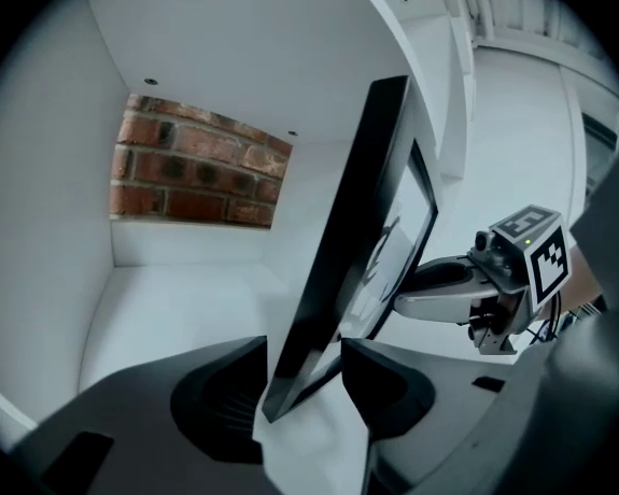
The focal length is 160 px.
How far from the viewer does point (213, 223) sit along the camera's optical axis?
31.3 cm

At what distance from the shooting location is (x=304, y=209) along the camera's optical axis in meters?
0.258

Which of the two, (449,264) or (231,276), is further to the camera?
(231,276)

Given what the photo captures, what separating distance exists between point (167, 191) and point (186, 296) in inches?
8.04

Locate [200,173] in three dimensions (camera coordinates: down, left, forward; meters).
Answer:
(-0.142, 0.204, 0.261)

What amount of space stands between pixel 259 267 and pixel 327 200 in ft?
0.609

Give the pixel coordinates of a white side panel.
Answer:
[38, 198]

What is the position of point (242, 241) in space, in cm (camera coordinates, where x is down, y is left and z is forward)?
(-1.2, 12.5, 29.2)

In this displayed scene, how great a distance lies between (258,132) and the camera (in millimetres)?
300

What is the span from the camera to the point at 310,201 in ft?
0.819

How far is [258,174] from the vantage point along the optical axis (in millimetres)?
342

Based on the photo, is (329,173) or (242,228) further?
(242,228)

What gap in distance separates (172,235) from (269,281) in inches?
6.93

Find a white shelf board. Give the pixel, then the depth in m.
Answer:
(168,306), 0.142 m

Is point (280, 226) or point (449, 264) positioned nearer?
point (449, 264)

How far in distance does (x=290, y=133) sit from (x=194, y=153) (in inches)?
7.00

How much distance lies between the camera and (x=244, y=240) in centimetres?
29.6

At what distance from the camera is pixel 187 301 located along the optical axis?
0.161 m

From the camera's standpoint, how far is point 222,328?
0.488 feet
